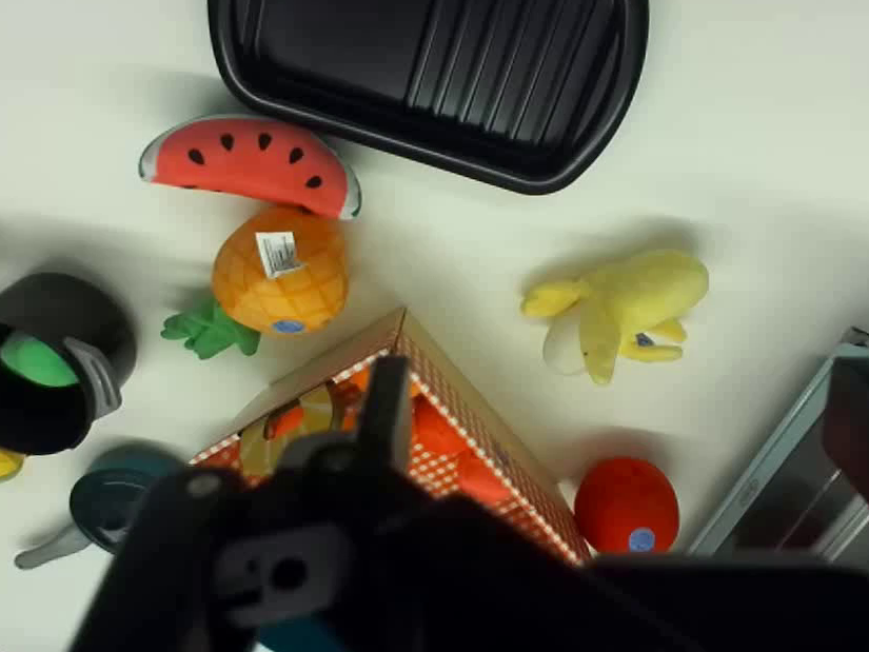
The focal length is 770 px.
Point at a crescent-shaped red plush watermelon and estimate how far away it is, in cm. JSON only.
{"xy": [249, 157], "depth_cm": 47.8}
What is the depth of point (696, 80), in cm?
48.5
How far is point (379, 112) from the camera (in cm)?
50.2
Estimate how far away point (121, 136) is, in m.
0.524
